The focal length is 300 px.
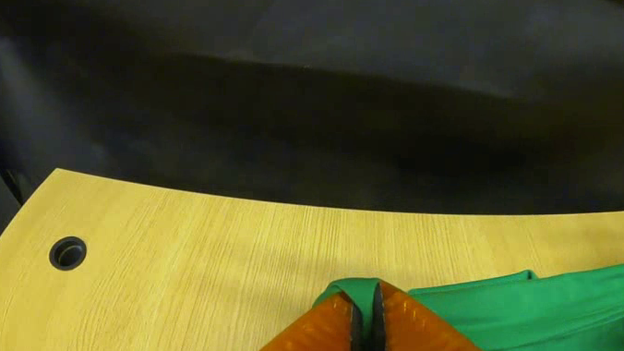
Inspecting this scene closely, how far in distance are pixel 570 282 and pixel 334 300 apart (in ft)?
0.742

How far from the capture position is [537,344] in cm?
15.0

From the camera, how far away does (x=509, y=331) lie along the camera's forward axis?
0.168 metres

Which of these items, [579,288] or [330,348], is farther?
[579,288]

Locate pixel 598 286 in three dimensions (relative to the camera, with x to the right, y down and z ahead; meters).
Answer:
(0.248, 0.130, 0.156)

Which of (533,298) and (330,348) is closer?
(330,348)

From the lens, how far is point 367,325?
3.59 inches

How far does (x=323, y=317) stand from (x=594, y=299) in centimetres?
27.3

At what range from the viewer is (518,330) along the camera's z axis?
0.547 ft

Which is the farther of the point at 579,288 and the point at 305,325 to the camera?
the point at 579,288

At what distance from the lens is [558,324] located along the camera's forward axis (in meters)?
0.159

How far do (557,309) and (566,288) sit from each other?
0.076 ft

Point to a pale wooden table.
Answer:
[164, 276]

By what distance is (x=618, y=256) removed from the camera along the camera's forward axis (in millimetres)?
217

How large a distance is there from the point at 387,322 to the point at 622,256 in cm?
40.3

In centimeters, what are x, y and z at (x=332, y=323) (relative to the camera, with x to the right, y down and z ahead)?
(0.4, 5.5, 8.7)

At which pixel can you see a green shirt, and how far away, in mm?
(561, 327), 155 mm

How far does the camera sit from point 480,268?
24.3 cm

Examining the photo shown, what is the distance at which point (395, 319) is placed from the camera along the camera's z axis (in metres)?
0.088
